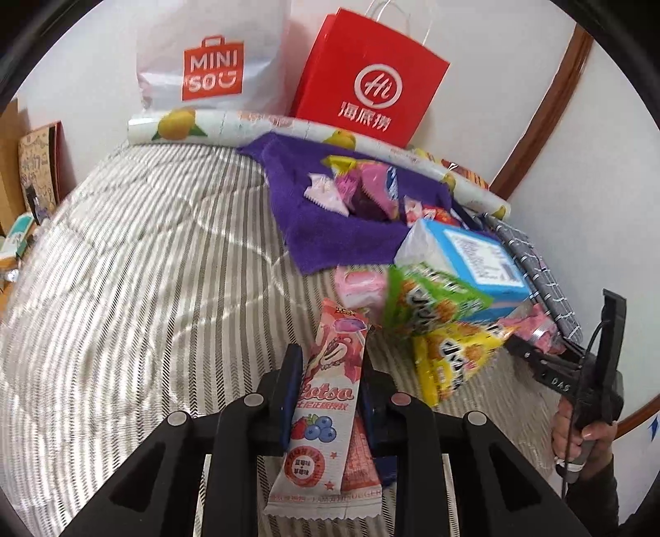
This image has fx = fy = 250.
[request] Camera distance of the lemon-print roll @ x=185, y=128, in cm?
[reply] Approx. 25.9 cm
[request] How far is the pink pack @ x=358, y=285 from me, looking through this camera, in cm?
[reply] Approx. 18.9 cm
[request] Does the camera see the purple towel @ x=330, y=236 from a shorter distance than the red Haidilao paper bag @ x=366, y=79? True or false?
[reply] True
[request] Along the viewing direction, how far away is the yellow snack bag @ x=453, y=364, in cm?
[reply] Approx. 15.5 cm
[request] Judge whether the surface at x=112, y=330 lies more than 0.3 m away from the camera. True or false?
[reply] False
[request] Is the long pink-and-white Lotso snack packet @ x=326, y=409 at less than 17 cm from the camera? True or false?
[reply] True
